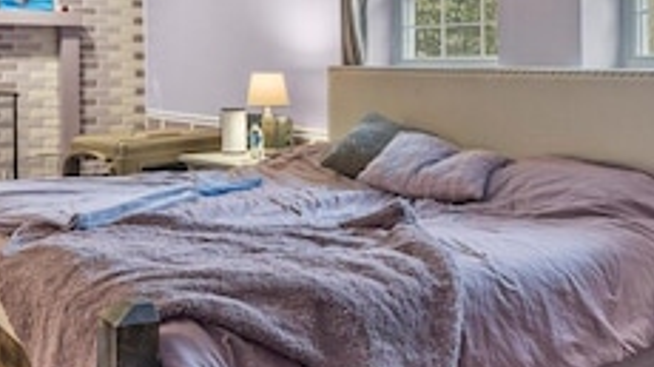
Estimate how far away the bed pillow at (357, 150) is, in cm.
385.8
